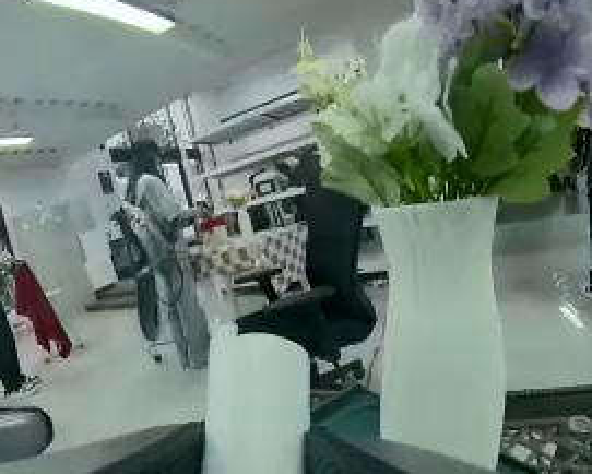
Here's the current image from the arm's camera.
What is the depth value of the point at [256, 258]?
That's 1871 mm.
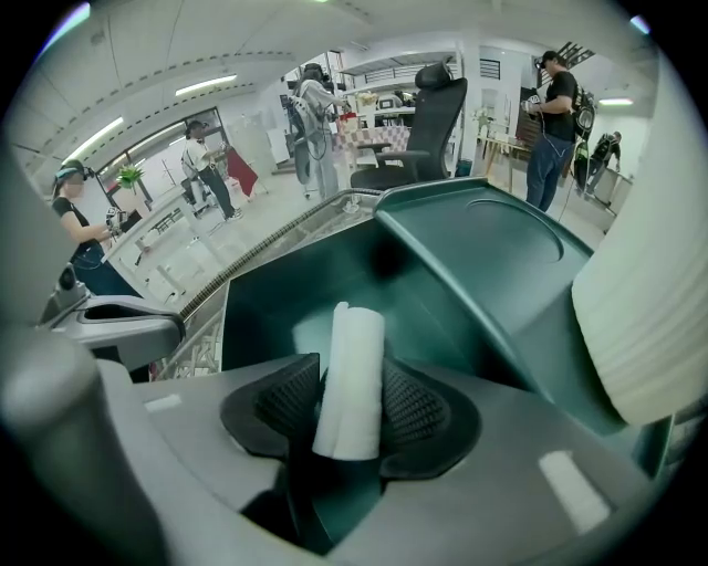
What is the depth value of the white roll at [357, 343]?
That's 95 mm.
